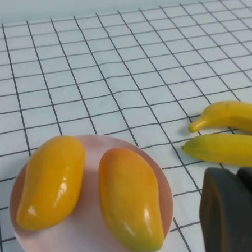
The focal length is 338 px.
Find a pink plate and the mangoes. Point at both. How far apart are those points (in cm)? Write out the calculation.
Pink plate: at (92, 229), depth: about 37.6 cm
Mangoes: at (51, 182), depth: about 35.4 cm
Offset across the image: about 7.1 cm
Depth offset = 37.6 - 35.4 = 2.2 cm
Distance = sqrt(offset across the image^2 + depth offset^2) = sqrt(7.1^2 + 2.2^2) = 7.4 cm
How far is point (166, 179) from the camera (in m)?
0.397
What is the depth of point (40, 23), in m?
0.665
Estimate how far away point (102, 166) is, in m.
0.377
